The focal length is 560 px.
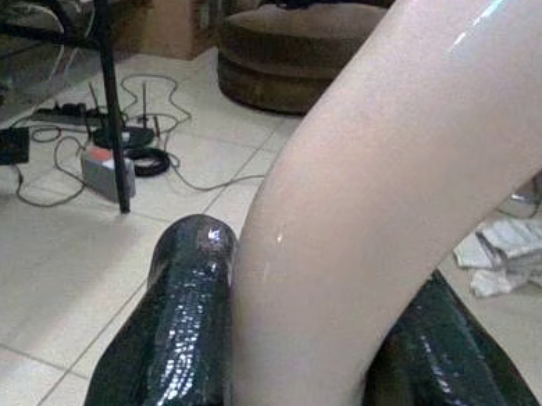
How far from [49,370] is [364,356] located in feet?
3.44

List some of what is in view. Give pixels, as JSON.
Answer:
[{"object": "curved pale dustpan handle", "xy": [395, 189]}]

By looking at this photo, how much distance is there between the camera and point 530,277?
1.29m

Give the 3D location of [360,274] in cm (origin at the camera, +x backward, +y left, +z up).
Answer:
(-6.2, -1.0, -0.8)

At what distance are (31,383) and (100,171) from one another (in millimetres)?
639

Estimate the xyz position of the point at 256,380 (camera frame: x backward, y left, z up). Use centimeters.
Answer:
(-7.0, 0.2, -2.2)

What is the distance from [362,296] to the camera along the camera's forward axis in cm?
6.3

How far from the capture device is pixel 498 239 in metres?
1.32

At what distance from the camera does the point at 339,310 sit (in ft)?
0.21

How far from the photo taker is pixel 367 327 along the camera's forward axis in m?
0.07

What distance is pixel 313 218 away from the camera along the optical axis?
62 millimetres

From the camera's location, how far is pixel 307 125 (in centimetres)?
6.7

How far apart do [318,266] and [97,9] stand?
1.20 meters

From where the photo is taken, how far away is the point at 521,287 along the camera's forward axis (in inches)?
50.51

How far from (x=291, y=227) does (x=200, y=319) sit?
16mm
